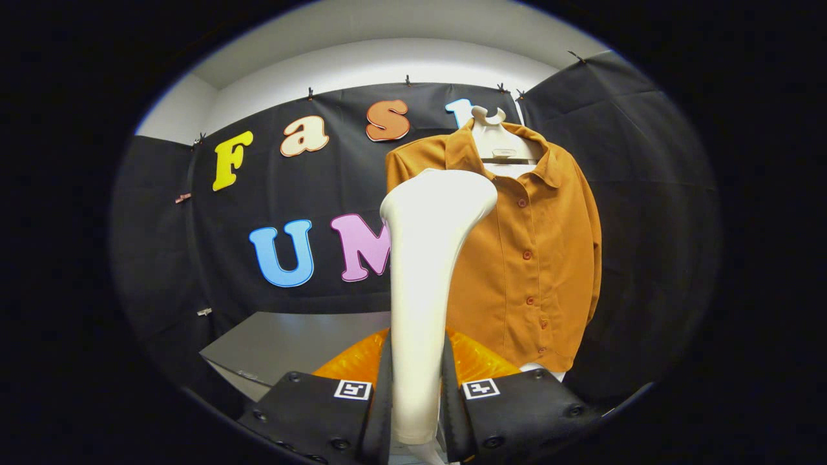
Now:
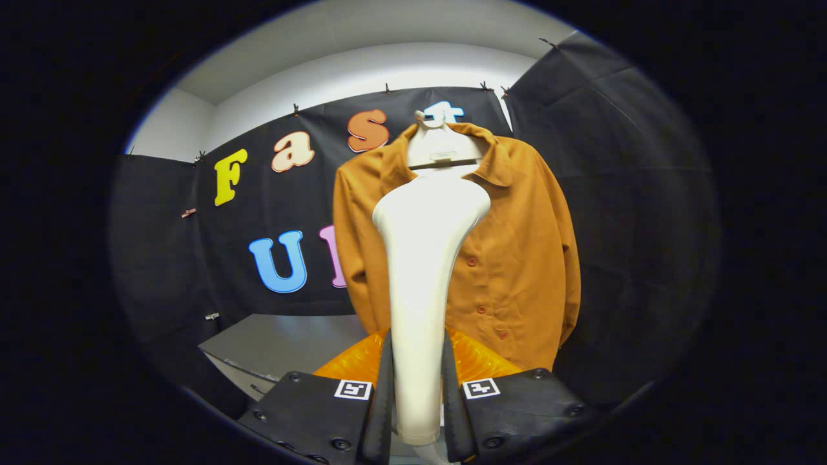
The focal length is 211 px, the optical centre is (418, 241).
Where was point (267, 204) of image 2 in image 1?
[272, 190]
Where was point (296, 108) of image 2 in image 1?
[310, 92]
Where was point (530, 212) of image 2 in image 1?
[571, 212]
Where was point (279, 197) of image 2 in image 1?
[287, 183]
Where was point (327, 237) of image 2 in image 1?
[341, 227]
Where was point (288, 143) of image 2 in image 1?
[300, 127]
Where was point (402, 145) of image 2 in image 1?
[469, 137]
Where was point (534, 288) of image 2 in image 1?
[572, 281]
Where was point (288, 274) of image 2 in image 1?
[293, 266]
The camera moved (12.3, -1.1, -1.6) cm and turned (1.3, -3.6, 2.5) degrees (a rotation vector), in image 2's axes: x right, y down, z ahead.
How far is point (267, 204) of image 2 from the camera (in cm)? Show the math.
Match in image 1: (272, 190)
Lens distortion: too large to triangulate
Depth: about 82.6 cm
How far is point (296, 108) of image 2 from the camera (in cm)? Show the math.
Match in image 1: (310, 92)
Lens distortion: too large to triangulate
Depth: about 81.2 cm
